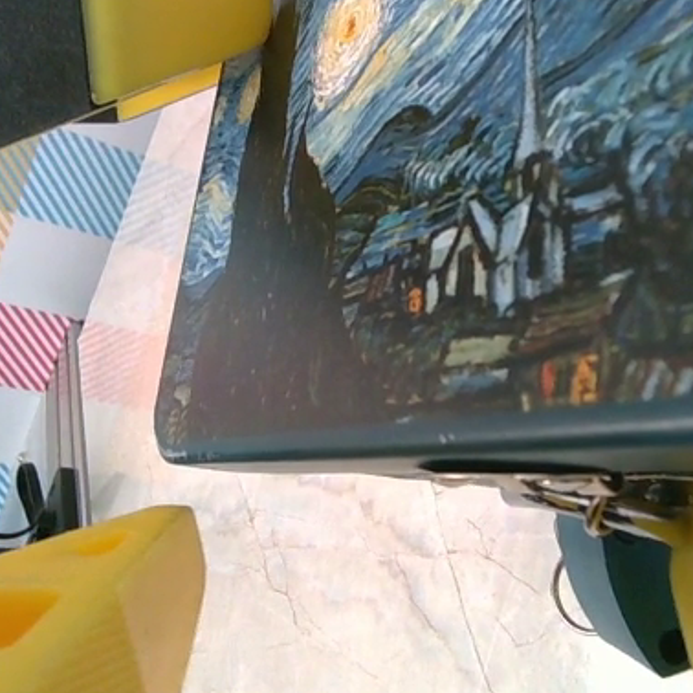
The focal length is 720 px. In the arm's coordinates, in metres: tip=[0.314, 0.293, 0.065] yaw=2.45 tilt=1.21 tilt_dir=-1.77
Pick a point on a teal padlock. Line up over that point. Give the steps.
Teal padlock: at (615, 605)
Where the gripper would land: (576, 556)
Error right in the image ≈ 0.004 m
Error up in the image ≈ -0.007 m
Image right, in the arm's axes = (cos(yaw), sin(yaw)) = (cos(2.45), sin(2.45)) = (-0.770, 0.638)
Image up, in the arm's axes = (-sin(yaw), cos(yaw)) = (-0.638, -0.770)
Move = error right · image right + error up · image up = 0.004 · (-0.770, 0.638) + (-0.007) · (-0.638, -0.770) = (0.001, 0.008) m
New position = tip + move = (0.314, 0.293) + (0.001, 0.008) = (0.315, 0.301) m
Distance to move = √(0.001² + 0.008²) = 0.008 m
Lined up before the move (within 0.02 m)? 0.008 < 0.02, so yes
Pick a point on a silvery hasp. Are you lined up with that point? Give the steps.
Silvery hasp: at (587, 501)
Where the gripper would land: (576, 556)
Error right in the image ≈ 0.019 m
Error up in the image ≈ 0.003 m
Image right, in the arm's axes = (cos(yaw), sin(yaw)) = (cos(2.45), sin(2.45)) = (-0.770, 0.638)
Image up, in the arm's axes = (-sin(yaw), cos(yaw)) = (-0.638, -0.770)
Move = error right · image right + error up · image up = 0.019 · (-0.770, 0.638) + 0.003 · (-0.638, -0.770) = (-0.017, 0.010) m
New position = tip + move = (0.314, 0.293) + (-0.017, 0.010) = (0.297, 0.303) m
Distance to move = √((-0.017)² + 0.010²) = 0.01972 m
Lined up (within 0.02 m)? 0.01972 < 0.02, so yes
